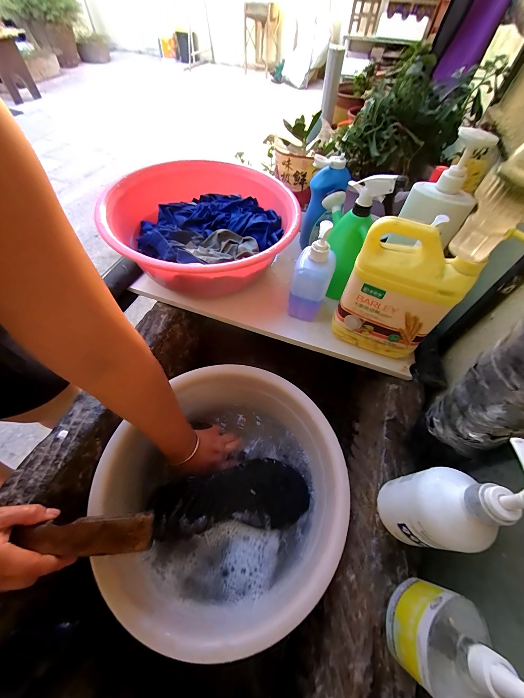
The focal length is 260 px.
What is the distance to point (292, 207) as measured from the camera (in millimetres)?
541

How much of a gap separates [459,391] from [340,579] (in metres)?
0.305

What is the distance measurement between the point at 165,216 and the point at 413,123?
0.606 meters

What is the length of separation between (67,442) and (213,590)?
307 mm

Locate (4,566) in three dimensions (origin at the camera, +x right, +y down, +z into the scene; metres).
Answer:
(-0.282, 0.239, 0.287)

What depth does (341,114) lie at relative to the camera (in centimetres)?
105.1

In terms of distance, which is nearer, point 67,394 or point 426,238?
point 426,238

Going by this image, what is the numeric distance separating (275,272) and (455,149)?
1.723 feet

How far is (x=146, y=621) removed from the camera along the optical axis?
0.315 m

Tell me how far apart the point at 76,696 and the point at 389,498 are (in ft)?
1.471

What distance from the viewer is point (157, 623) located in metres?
0.317

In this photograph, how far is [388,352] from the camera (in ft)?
1.511

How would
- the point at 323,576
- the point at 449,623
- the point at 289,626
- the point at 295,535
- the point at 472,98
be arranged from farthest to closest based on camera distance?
the point at 472,98 → the point at 295,535 → the point at 323,576 → the point at 289,626 → the point at 449,623

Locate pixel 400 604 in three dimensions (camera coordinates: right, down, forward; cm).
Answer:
(15.0, 27.7, 28.3)

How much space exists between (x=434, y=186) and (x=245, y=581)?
2.275 ft

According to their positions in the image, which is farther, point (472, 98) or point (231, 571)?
point (472, 98)

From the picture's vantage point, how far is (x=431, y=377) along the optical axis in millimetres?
451

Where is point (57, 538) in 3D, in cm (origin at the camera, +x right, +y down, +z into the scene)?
(-25.2, 23.4, 32.2)

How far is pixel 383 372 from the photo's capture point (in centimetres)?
48.0

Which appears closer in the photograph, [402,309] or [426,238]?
[426,238]

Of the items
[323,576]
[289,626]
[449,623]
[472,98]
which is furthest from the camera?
[472,98]

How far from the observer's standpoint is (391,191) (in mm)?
409

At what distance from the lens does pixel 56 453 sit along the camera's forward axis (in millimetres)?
388
